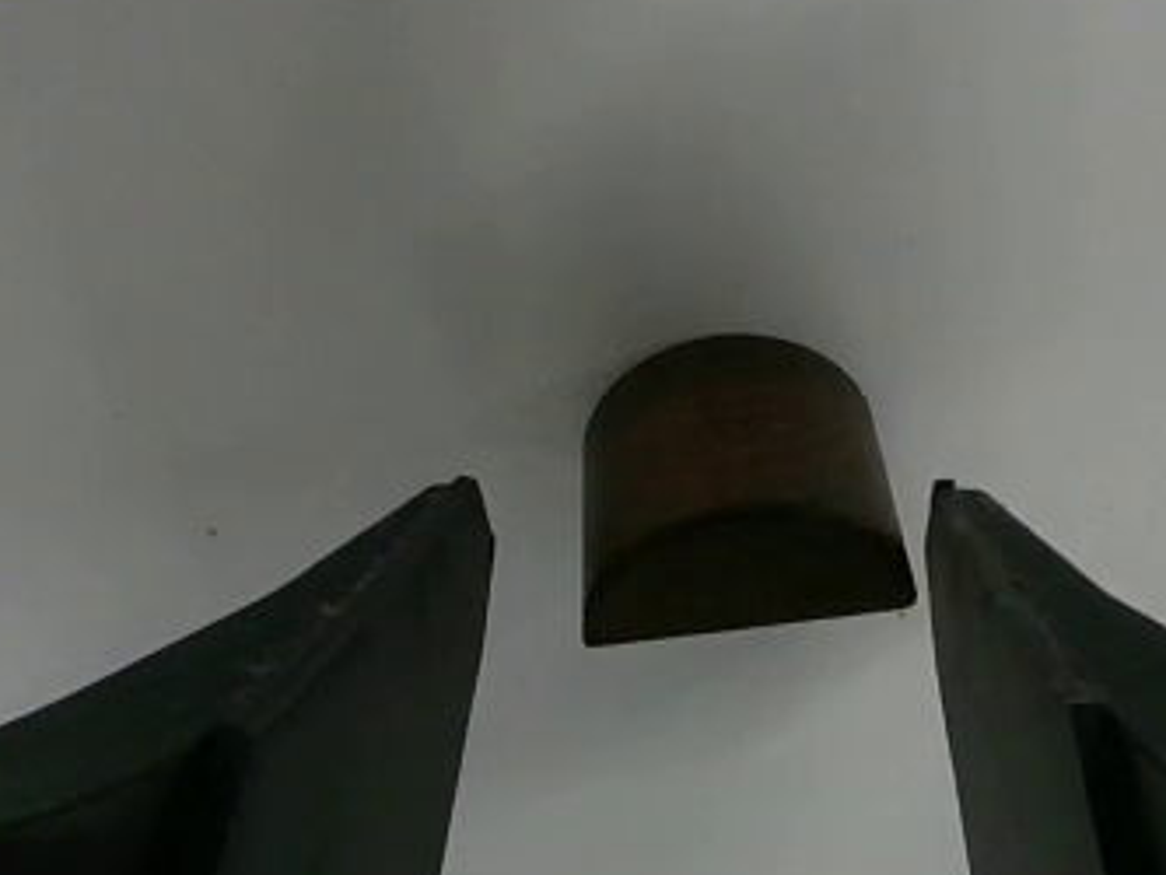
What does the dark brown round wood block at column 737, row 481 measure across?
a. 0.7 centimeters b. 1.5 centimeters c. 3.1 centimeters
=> c. 3.1 centimeters
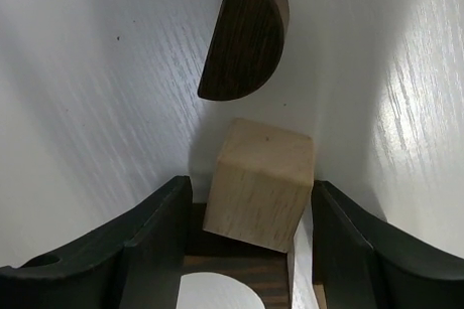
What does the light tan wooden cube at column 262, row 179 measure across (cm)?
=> 2.9 centimeters
